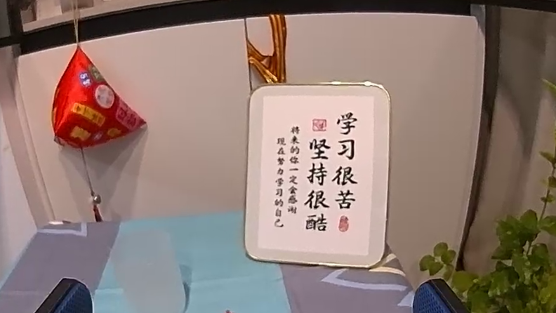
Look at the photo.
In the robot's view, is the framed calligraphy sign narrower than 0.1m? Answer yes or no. no
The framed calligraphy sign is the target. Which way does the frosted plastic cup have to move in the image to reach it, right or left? right
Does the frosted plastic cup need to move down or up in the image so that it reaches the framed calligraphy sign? up
